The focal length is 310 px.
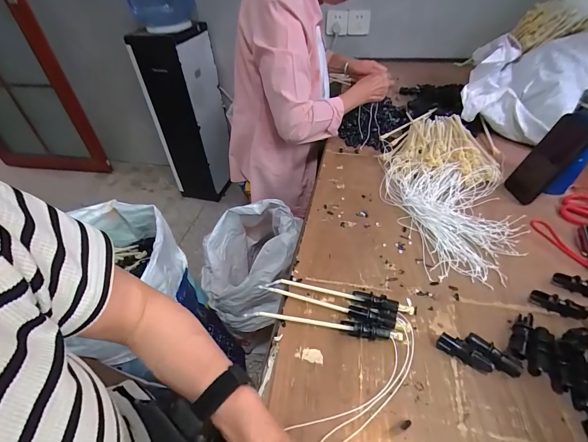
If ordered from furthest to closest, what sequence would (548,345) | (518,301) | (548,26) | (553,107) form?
(548,26)
(553,107)
(518,301)
(548,345)

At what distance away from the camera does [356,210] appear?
0.626m

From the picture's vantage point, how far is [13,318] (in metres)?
0.185

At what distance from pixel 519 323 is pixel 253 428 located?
0.383 metres

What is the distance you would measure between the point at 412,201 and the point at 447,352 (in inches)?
11.94

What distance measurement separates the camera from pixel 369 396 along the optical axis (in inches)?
14.93

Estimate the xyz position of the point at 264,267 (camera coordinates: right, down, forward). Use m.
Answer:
(-0.073, 0.116, 0.768)

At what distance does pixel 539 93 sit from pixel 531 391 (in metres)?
0.743

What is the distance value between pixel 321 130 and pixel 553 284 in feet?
1.794

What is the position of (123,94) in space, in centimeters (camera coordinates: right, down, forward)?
(-75.5, -56.0, 136.2)

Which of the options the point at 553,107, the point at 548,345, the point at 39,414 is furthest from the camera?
the point at 553,107

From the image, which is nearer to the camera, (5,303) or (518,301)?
(5,303)

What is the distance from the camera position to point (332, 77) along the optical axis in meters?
1.063

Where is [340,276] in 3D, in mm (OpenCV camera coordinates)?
(76, 91, 509)

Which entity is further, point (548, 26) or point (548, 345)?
point (548, 26)

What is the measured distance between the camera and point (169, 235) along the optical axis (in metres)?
0.708

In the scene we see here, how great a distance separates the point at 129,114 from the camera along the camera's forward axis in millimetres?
1448

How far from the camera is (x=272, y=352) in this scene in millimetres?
413

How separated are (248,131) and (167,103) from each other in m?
0.553

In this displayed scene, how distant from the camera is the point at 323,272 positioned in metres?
0.514

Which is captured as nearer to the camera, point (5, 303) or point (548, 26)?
point (5, 303)

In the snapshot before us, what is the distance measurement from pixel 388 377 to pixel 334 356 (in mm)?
71

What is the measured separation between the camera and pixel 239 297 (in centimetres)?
79.9
